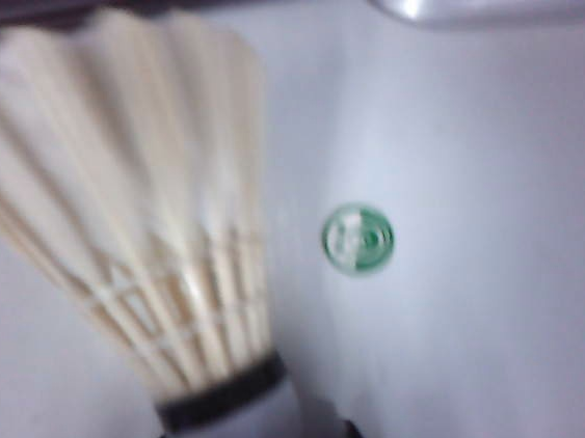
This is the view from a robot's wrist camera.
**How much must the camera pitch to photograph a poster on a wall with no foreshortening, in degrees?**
70

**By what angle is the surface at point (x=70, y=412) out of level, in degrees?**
0

